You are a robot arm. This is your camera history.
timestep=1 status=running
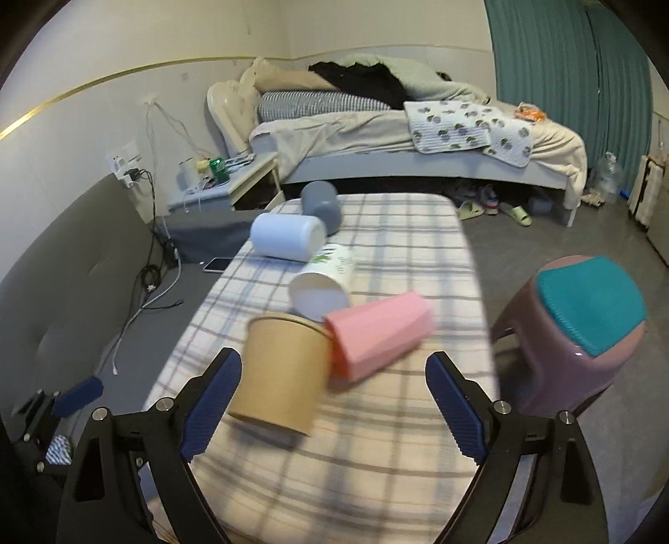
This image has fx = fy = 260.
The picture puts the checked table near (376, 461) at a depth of 17.9 centimeters.
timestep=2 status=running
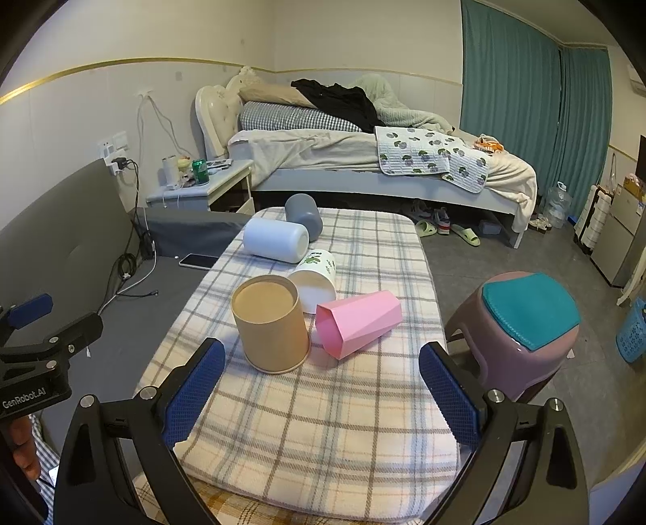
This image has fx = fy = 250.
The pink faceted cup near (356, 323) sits 26.4 centimeters from the camera.
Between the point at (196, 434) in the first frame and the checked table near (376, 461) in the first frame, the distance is 17.3 centimeters.
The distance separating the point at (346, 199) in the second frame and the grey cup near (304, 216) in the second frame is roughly 130.3 centimeters.
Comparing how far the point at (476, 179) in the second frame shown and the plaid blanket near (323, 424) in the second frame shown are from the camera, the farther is the point at (476, 179) in the second frame shown.
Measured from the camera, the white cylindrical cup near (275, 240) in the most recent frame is 40.9 centimeters away.
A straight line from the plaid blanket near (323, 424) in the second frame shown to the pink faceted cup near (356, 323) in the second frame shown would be 11.6 centimeters long.
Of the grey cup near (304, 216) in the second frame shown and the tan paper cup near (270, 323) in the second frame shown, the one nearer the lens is the tan paper cup.
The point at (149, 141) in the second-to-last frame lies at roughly 79.8 centimeters from the camera.
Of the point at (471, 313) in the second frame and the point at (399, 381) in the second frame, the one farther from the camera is the point at (471, 313) in the second frame.
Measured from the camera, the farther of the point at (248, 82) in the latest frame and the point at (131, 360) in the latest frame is the point at (248, 82) in the latest frame.
